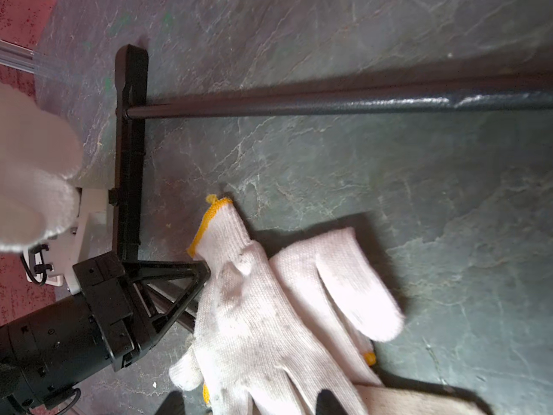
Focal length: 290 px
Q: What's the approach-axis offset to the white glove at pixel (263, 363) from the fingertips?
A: 6.6 centimetres.
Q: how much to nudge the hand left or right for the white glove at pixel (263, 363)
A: Right: 0.8 centimetres.
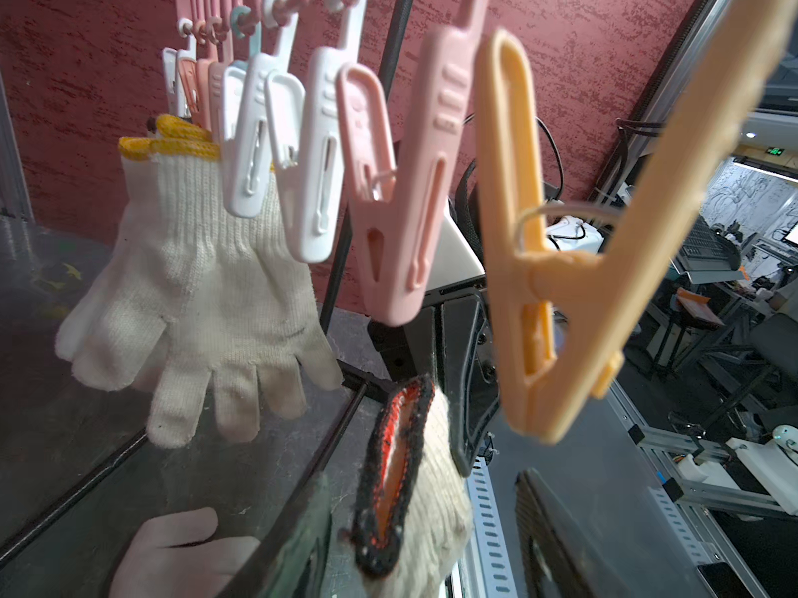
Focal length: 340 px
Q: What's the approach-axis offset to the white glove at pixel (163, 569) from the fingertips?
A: 9.5 centimetres.
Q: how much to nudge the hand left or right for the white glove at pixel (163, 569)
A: Left: 22.3 centimetres.
